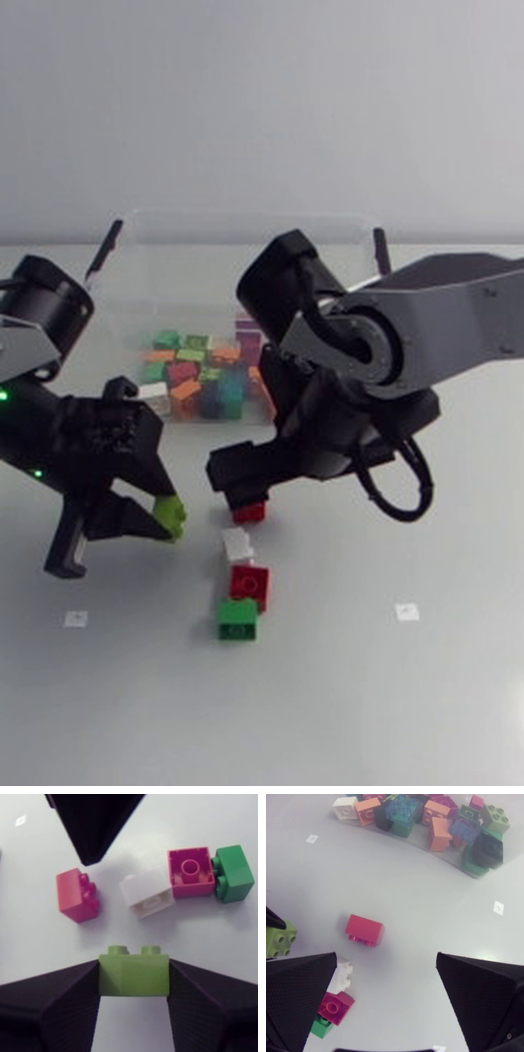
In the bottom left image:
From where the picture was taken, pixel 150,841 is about 7.7 in away.
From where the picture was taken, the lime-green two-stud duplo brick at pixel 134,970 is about 3.9 in away.
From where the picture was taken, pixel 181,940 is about 6.5 in away.
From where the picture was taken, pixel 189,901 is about 6.8 in away.
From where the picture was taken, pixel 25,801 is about 10.4 in away.
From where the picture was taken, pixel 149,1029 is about 6.0 in away.
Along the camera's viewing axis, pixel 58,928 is 7.6 in out.
